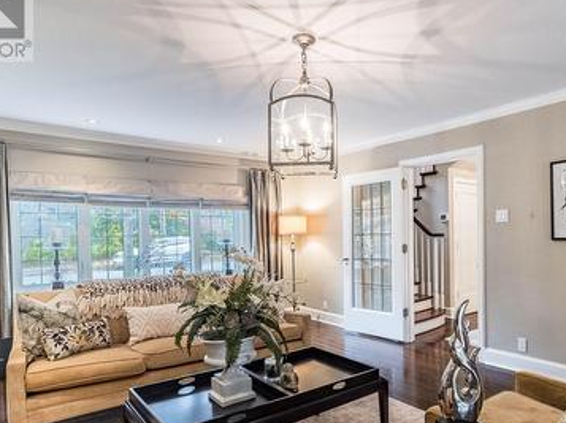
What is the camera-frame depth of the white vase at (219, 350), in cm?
209.0
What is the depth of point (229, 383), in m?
2.141
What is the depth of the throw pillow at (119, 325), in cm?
335.9
